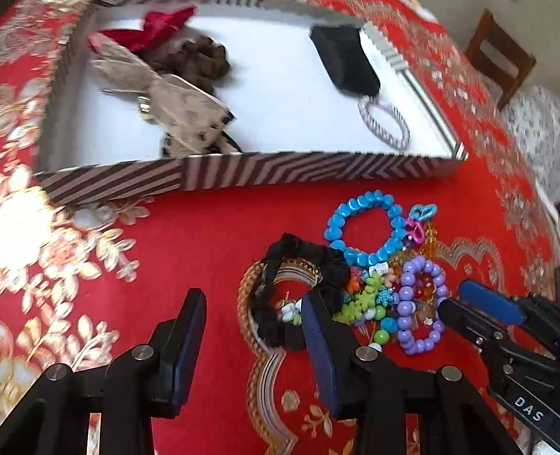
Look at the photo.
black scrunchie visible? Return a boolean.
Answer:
true
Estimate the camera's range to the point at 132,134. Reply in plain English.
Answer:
Depth: 16.9 centimeters.
